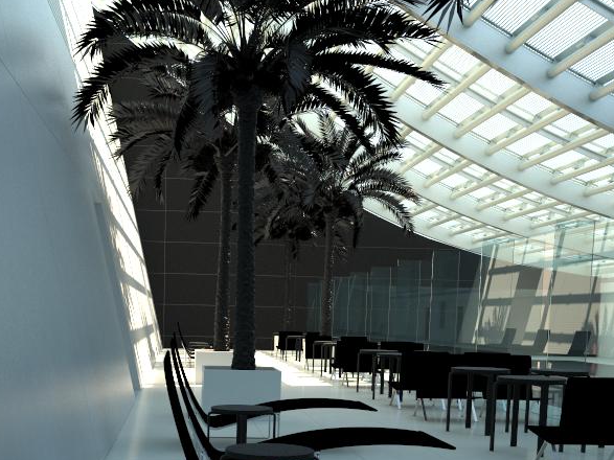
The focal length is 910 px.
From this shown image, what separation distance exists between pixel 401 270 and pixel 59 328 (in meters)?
14.3

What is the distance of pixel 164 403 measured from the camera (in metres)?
13.5

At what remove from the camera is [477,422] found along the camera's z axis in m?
12.1

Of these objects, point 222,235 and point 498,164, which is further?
point 498,164

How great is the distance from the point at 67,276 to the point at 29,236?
6.02 ft

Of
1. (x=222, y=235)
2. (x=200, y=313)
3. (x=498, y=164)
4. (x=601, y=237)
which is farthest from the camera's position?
(x=200, y=313)

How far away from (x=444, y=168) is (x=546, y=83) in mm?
10729

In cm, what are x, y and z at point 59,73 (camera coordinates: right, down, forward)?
(-332, -207, 1264)

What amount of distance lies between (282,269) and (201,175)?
17647 millimetres

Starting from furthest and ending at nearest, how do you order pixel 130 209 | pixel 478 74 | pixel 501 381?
pixel 130 209, pixel 478 74, pixel 501 381

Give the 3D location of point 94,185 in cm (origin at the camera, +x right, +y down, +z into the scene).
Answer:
(-345, -73, 1504)

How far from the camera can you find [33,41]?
33.1 ft

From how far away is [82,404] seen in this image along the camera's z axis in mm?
7248

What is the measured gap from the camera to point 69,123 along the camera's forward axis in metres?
12.5

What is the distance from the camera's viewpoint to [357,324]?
85.8ft

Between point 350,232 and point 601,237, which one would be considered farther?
point 350,232

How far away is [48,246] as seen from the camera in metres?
7.42

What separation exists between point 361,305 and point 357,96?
13.1m

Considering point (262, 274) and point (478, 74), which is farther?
point (262, 274)

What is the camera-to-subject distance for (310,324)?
34540mm

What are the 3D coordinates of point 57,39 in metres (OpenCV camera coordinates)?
(-3.61, -2.70, 13.68)

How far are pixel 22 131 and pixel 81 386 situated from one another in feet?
6.89

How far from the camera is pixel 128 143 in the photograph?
18634 mm
